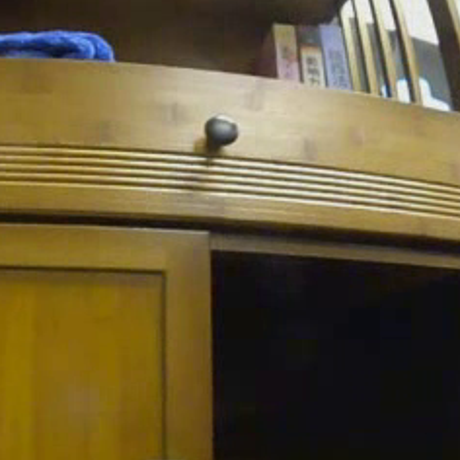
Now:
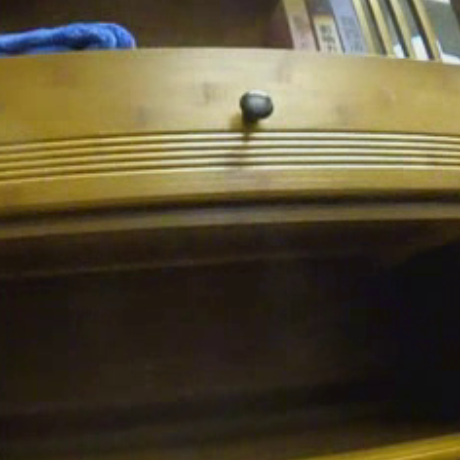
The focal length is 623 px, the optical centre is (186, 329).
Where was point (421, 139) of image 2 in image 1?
[386, 181]
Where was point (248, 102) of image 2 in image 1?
[213, 127]
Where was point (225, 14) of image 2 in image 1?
[221, 36]
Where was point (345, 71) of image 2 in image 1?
[318, 105]
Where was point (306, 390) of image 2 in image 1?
[248, 421]
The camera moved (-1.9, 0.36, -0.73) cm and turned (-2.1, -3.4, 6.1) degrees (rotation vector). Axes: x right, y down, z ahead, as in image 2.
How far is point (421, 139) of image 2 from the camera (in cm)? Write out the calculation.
Same point in image 1: (386, 181)
Lens distortion: too large to triangulate
Estimated depth ≈ 48.0 cm
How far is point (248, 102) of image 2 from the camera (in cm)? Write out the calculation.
Same point in image 1: (213, 127)
Lens distortion: too large to triangulate
Estimated depth ≈ 45.0 cm
